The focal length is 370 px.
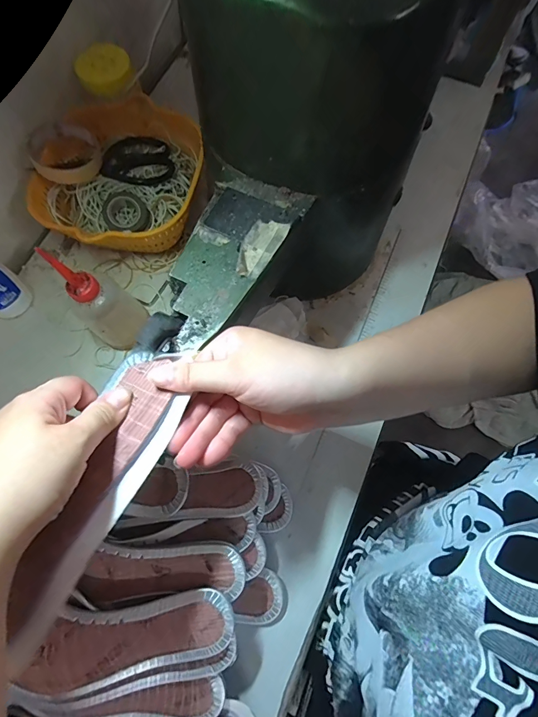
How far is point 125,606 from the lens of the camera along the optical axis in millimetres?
319

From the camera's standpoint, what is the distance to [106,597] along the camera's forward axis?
321mm

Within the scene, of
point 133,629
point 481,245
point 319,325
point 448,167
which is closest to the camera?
point 133,629

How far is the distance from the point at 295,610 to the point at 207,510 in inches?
5.73

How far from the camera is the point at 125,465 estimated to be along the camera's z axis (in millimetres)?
241

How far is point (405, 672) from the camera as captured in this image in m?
0.22

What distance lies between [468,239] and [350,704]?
4.460 ft

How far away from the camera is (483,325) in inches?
10.59

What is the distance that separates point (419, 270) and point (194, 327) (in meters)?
0.36

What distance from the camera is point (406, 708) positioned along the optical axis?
0.20 metres

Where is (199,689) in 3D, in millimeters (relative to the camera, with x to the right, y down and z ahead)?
(-62, 295, 329)

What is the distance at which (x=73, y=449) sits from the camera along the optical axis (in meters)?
0.20

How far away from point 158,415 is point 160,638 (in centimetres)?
20.9

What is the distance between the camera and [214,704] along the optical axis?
0.33 metres

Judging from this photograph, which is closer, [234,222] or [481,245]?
[234,222]

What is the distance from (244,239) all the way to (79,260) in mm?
319

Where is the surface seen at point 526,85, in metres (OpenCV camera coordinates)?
(0.894, -0.951, 1.288)

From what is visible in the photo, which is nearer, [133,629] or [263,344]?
[263,344]

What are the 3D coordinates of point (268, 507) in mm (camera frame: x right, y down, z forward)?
(-1, 161, 400)

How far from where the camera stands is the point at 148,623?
0.32 meters

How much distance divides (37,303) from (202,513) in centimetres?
35.8

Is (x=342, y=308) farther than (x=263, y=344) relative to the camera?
Yes

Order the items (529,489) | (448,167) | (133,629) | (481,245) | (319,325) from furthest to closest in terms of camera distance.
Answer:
(481,245) > (448,167) > (319,325) > (133,629) > (529,489)
